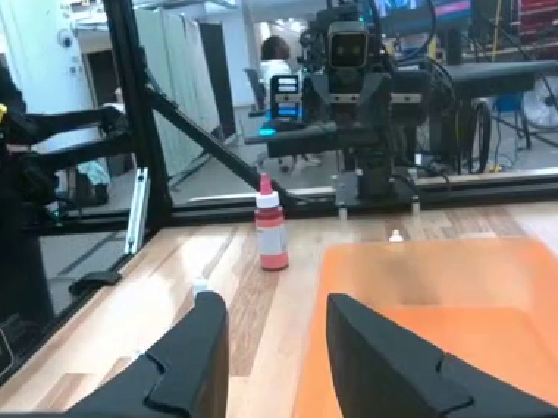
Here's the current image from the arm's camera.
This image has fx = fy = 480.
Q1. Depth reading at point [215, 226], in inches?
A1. 30.3 in

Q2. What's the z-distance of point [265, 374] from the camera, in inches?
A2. 15.3 in

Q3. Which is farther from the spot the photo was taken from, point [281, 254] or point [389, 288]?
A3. point [281, 254]

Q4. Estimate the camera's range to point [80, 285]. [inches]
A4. 23.6 in

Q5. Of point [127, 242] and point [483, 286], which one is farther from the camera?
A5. point [127, 242]

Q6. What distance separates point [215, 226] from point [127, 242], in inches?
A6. 5.6 in

